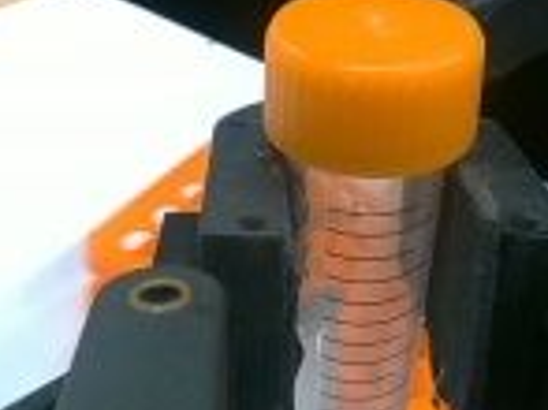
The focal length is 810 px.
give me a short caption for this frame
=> Capped tube between dark gripper jaws
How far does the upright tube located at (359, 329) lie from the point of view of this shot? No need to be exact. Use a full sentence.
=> Relative to the camera, the upright tube located at (359, 329) sits at a depth of 4 in.
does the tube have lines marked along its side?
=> Yes, there are dark graduation lines along it.
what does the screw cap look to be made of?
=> Orange plastic
